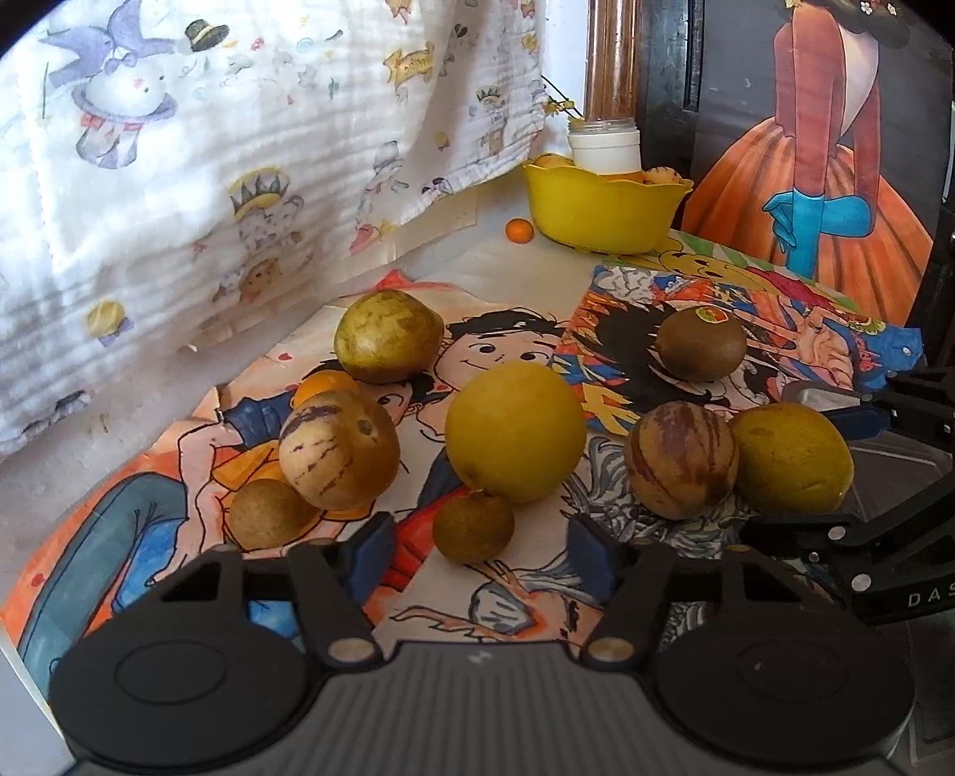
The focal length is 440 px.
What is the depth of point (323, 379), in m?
0.203
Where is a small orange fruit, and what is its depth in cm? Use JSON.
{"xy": [518, 230], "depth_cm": 49.1}
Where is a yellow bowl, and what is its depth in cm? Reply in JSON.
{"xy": [585, 211], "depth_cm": 42.9}
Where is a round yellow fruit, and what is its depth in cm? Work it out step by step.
Position in the image: (515, 427)
Edges: (457, 474), (572, 392)
Apparent span = sqrt((572 - 457)^2 + (474 - 392)^2) = 141 px
Actual span: about 5.5 cm
Distance = focal length * actual span / apparent span = 440 * 5.5 / 141 = 17.2 cm
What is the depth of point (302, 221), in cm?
18.8
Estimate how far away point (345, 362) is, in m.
0.229
